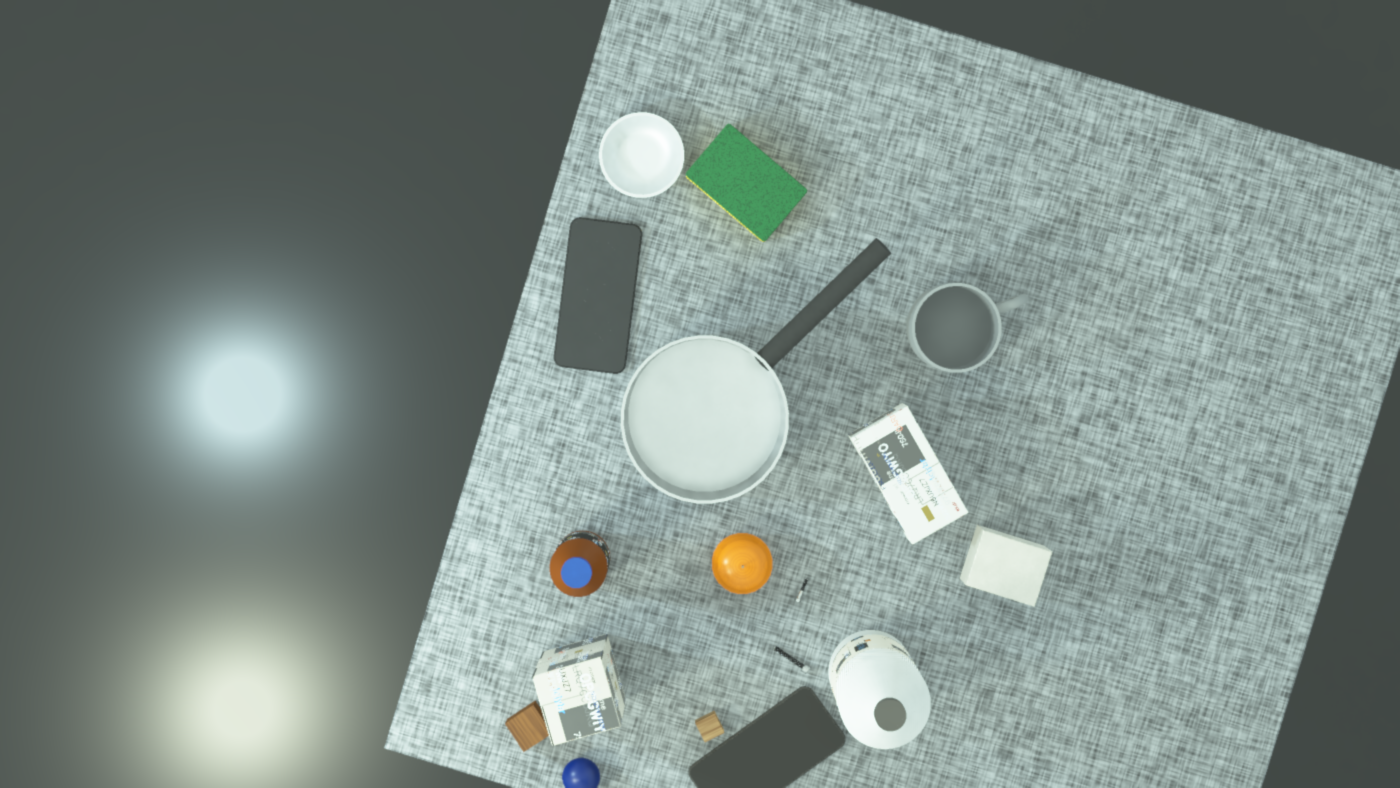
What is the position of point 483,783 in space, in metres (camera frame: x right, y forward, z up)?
(-0.276, 3.667, -0.497)

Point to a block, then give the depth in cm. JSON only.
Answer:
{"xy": [709, 726], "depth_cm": 298.5}

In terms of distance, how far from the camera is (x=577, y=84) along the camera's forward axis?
3636 mm

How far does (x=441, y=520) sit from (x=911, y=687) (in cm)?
105.8

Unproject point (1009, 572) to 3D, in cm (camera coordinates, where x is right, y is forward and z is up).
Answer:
(31.6, 293.2, -18.2)

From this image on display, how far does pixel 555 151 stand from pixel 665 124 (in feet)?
2.27

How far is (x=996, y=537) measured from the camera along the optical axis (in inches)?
115.39

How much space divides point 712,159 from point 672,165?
5.0 centimetres

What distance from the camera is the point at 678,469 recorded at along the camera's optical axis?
299.4 cm

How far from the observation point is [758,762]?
9.846 feet

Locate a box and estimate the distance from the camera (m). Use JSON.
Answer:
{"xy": [1005, 565], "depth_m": 2.932}

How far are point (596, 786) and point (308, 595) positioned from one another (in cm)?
79.5

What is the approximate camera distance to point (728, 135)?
9.669 feet

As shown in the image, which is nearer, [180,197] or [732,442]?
[732,442]

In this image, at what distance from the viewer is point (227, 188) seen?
364.0cm

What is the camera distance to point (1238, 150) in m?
2.99

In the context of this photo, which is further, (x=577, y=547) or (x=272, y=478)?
(x=272, y=478)

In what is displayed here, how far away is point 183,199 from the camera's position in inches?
143.33
